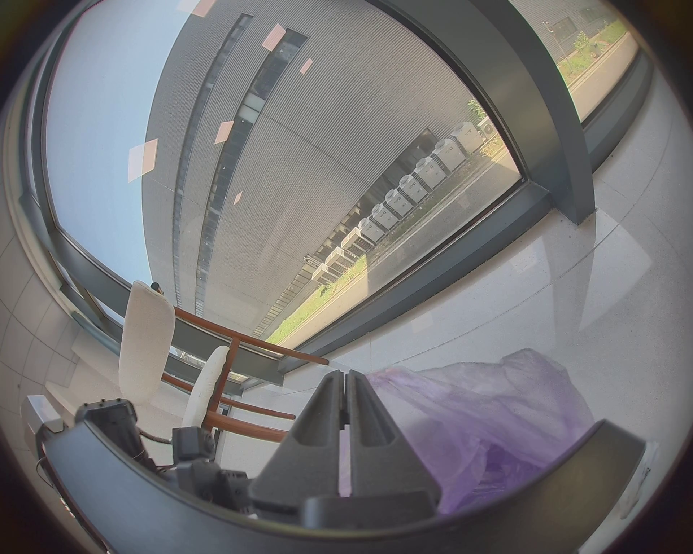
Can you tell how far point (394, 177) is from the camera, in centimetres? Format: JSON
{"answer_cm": 37.7}

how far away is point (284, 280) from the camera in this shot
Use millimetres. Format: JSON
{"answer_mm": 643}

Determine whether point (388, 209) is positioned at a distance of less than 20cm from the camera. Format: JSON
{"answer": false}

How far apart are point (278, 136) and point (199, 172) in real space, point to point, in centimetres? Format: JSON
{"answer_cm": 25.3}

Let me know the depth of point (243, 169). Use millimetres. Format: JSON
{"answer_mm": 379}

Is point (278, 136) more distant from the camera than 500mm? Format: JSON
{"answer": false}

